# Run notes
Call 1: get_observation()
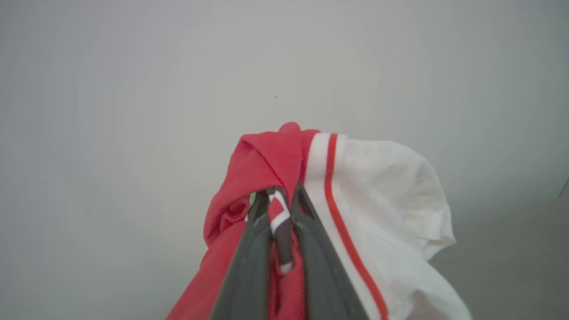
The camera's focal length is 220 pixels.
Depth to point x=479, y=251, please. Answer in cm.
38.8 centimeters, roughly.
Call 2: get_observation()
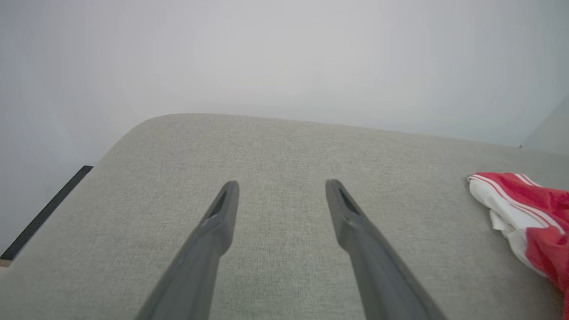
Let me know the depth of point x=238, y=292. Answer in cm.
17.0 centimeters or so.
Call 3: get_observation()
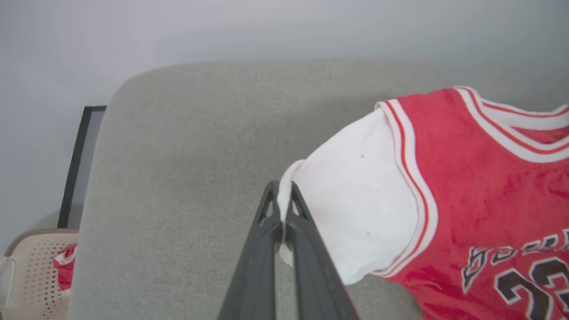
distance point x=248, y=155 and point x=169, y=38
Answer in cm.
I'd say 30.4 centimeters.
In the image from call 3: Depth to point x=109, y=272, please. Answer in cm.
Estimated at 24.1 centimeters.
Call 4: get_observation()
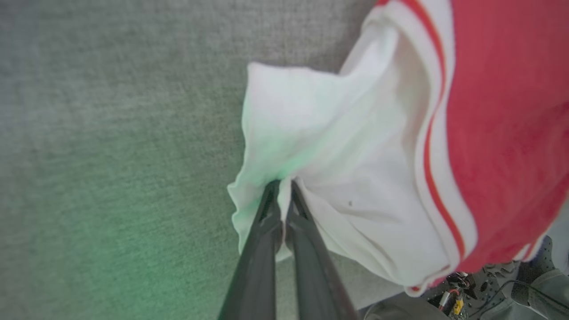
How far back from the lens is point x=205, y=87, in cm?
Roughly 6.6 centimeters from the viewpoint.
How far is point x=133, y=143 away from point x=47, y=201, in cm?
Roughly 3.4 centimeters in a straight line.
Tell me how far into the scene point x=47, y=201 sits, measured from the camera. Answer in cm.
That's 6.5 centimeters.
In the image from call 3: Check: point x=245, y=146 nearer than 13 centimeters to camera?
No.
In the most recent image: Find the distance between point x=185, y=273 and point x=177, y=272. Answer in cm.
Estimated: 0.3 centimeters.
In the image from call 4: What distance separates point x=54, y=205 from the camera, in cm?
6.6 centimeters or so.
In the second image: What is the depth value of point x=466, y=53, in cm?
Maybe 45.6 centimeters.
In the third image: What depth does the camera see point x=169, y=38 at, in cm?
Close to 40.2 centimeters.
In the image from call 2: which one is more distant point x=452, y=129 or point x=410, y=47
Farther: point x=452, y=129
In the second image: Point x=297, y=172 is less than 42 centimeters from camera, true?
Yes.
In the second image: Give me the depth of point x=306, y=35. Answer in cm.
Looks like 43.0 centimeters.
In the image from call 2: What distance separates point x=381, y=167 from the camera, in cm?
Its depth is about 28.2 centimeters.
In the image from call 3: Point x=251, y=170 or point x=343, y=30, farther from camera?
The more distant is point x=343, y=30.
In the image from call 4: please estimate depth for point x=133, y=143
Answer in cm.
Close to 6.6 centimeters.
